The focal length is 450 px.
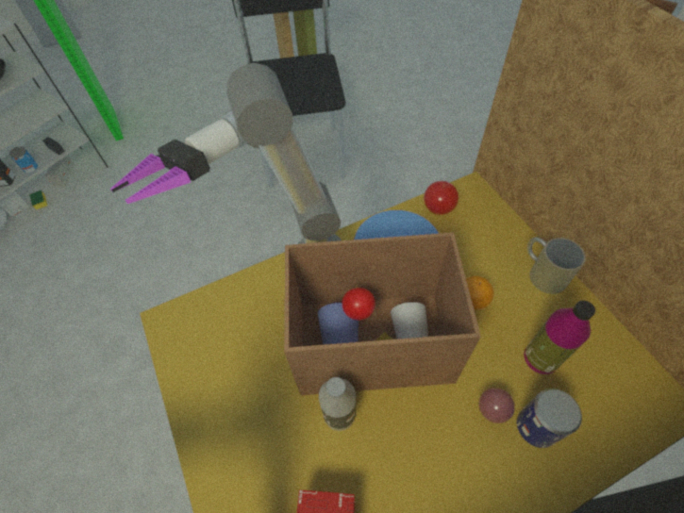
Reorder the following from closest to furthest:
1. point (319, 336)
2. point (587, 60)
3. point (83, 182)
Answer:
point (587, 60)
point (319, 336)
point (83, 182)

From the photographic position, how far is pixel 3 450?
1640 millimetres

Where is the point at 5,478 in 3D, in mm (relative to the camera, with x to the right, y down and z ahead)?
(-1194, 788, 1587)

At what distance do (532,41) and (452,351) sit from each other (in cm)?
59.8

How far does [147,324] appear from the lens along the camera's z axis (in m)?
0.958

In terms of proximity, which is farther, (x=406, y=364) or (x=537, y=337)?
(x=537, y=337)

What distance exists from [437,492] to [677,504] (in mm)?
428

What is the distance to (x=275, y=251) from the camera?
2.096 metres

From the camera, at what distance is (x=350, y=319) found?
2.841 ft

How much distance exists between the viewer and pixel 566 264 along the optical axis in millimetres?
971

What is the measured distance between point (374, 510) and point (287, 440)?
189 millimetres

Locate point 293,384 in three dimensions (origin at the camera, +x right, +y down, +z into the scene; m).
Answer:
(-0.094, 0.250, 0.875)

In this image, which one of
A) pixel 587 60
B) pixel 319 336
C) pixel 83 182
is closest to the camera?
pixel 587 60

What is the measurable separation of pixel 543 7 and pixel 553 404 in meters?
0.683

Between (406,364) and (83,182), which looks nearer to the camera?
(406,364)

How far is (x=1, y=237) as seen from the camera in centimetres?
218.4

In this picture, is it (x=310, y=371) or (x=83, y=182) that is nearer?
(x=310, y=371)

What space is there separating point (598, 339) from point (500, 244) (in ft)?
0.925

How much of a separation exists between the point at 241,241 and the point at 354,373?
1.469m

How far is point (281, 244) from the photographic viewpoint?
211.6 cm

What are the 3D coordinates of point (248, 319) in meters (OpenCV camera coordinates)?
(-0.200, 0.135, 0.957)

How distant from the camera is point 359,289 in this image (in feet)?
2.741

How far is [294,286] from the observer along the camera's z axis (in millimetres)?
845
